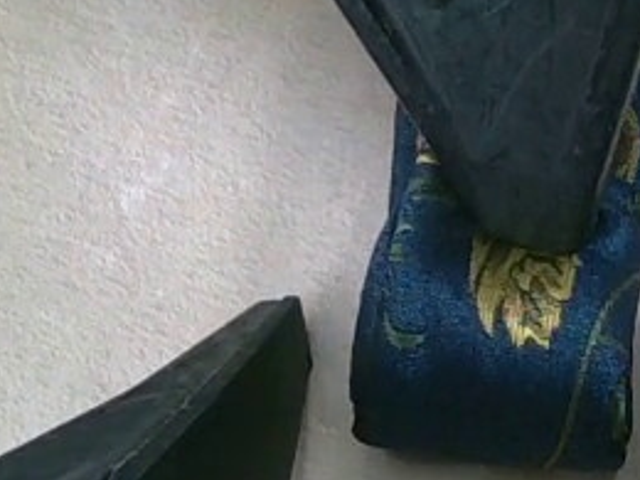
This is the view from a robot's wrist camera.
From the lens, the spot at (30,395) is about 16.5 cm away.
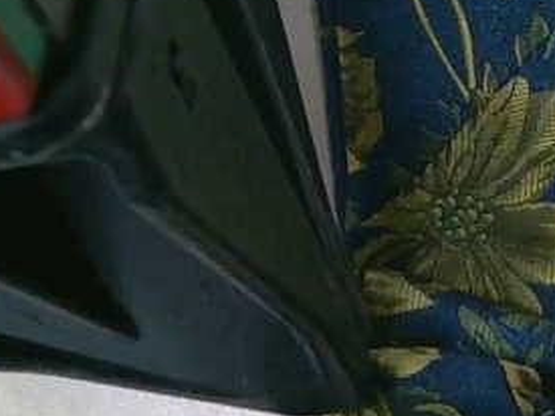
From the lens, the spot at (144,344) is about 11.1 cm away.
